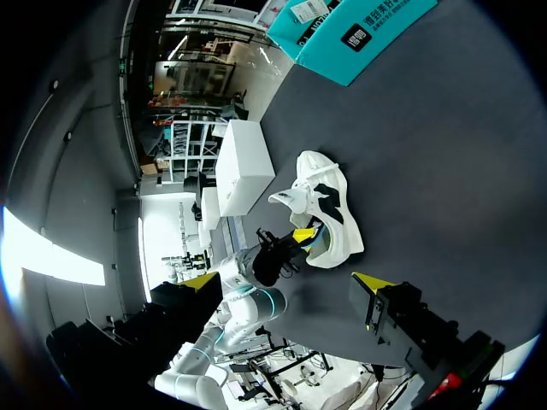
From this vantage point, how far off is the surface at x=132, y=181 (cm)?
That's 363.2cm.

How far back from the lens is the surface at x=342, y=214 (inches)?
The camera is 14.5in from the surface at x=342, y=214.

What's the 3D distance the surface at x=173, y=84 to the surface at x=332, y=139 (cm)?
I get 568.0cm.

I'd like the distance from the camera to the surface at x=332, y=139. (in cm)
It's roughly 41.4cm from the lens.

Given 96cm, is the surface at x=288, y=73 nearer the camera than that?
yes

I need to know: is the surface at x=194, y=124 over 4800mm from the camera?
no

